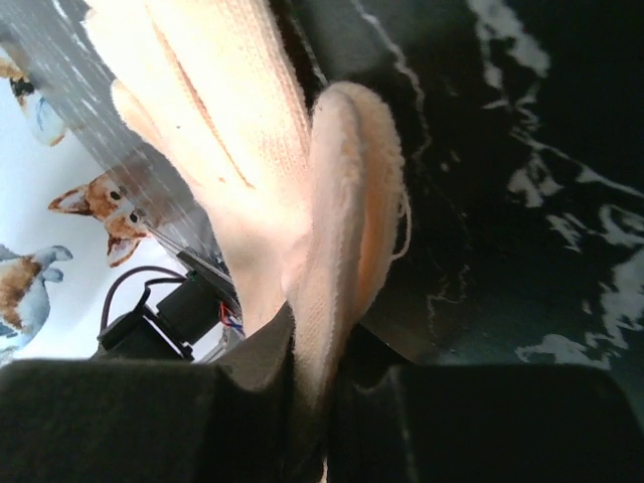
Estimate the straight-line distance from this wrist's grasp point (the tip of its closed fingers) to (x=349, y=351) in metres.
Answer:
0.064

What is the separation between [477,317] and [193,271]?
41.4cm

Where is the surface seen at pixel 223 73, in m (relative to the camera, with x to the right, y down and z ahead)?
(-0.022, -0.038, 0.087)

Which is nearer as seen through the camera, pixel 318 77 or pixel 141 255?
pixel 318 77

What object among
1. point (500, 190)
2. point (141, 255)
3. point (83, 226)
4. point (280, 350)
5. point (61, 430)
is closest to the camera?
point (61, 430)

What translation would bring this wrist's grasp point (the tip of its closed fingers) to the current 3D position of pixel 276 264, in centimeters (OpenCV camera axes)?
(-1.5, -1.3, -0.2)

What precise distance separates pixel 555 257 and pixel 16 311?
77.1 cm

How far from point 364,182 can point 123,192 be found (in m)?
0.636

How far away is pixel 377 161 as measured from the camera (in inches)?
2.82

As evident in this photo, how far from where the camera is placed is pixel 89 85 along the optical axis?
10.08 inches

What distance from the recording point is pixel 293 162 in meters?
0.093

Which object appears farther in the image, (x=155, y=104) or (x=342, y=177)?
(x=155, y=104)

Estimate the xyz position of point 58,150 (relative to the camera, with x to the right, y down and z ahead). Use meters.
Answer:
(-0.417, -0.151, 0.616)

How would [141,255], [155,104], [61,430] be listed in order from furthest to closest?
[141,255]
[155,104]
[61,430]

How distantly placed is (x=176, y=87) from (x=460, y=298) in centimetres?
9.3

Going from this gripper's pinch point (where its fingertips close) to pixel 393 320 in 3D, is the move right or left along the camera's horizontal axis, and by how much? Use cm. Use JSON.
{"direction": "right", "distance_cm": 2.7}

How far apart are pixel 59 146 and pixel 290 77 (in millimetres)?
686

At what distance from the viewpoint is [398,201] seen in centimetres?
8.0

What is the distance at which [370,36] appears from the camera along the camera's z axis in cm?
6.4

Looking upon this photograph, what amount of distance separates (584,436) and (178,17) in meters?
0.099

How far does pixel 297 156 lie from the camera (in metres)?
0.091

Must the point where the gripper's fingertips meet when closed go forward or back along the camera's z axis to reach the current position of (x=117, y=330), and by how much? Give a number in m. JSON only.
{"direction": "forward", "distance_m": 0.248}

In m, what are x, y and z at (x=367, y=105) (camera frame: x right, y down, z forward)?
(0.008, -0.025, 0.069)

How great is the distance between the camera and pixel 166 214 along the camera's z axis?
0.405 meters

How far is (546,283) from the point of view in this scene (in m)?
0.072

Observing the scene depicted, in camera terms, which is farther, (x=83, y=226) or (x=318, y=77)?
(x=83, y=226)

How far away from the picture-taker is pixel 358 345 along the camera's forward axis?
0.089 metres
